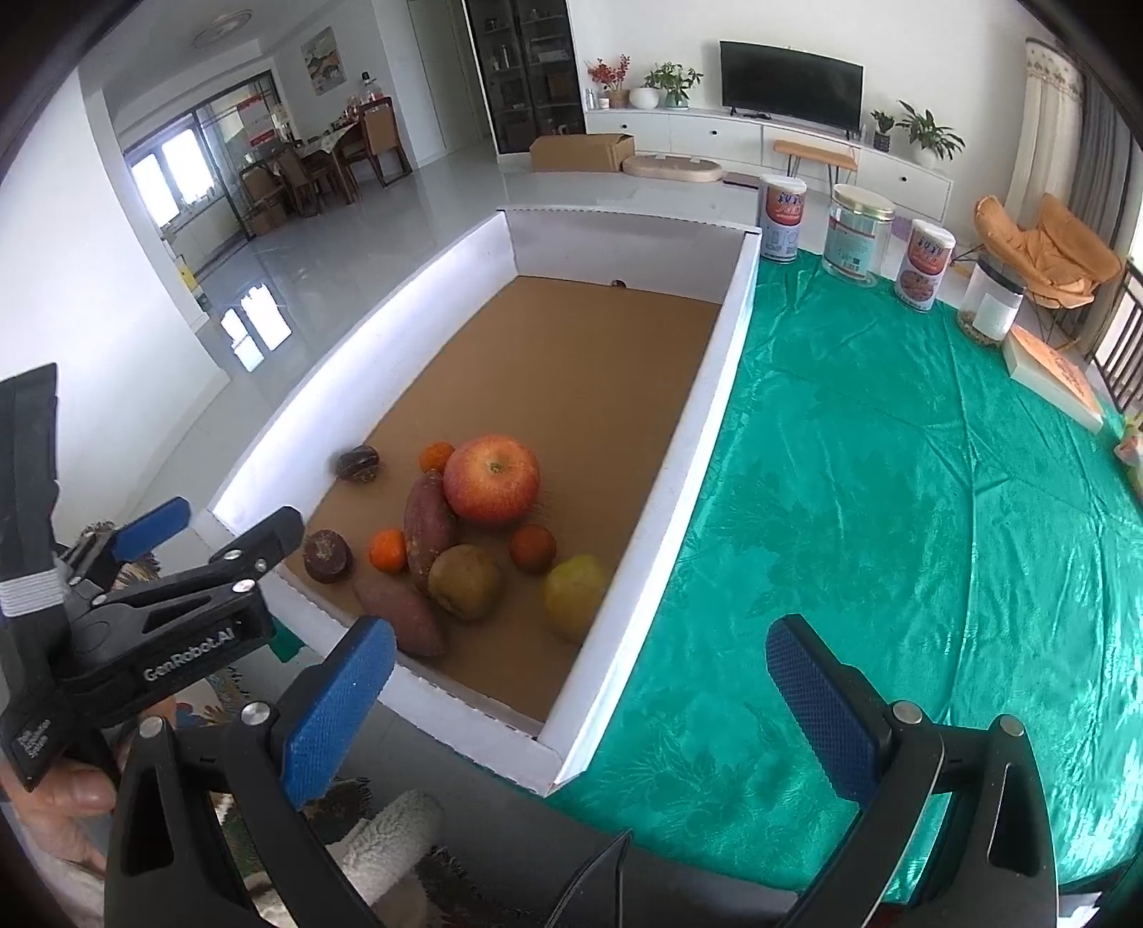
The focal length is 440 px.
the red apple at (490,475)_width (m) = 0.06
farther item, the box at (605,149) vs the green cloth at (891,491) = box
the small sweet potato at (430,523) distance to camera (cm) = 29
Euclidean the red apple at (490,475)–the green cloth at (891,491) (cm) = 32
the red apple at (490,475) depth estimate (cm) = 28
